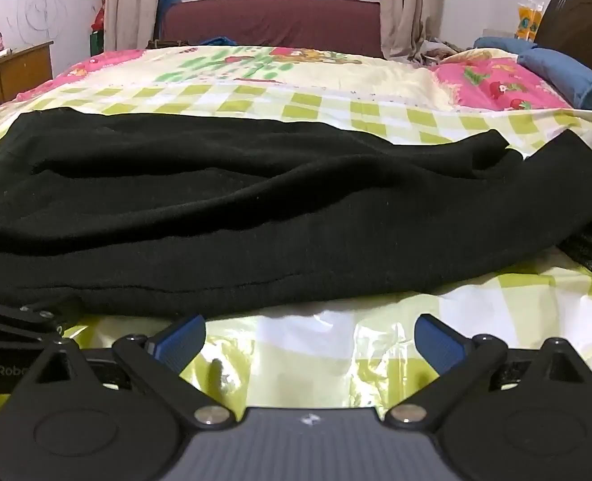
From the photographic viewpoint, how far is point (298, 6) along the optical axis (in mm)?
1791

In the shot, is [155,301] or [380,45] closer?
[155,301]

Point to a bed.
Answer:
(314, 101)

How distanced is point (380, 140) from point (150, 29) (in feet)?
7.713

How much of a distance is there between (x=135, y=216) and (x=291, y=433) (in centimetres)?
24.4

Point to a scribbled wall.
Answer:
(41, 8)

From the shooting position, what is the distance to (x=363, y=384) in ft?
0.556

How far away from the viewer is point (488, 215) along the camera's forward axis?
0.265 m

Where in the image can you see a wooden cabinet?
(9,70)

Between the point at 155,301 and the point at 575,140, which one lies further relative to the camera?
the point at 575,140

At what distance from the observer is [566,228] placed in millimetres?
228

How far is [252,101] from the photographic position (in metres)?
0.552

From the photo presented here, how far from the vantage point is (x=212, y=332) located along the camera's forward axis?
0.184 meters

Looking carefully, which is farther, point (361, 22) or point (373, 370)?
point (361, 22)

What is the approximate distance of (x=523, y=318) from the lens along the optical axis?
193 millimetres

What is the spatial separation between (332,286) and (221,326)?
72mm

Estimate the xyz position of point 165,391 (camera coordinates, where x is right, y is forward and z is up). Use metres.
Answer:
(-0.029, 0.064, -0.033)

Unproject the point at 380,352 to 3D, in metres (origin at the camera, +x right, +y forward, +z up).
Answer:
(0.049, 0.183, -0.066)

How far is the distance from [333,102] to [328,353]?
1.778 ft

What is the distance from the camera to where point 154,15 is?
1.853 m
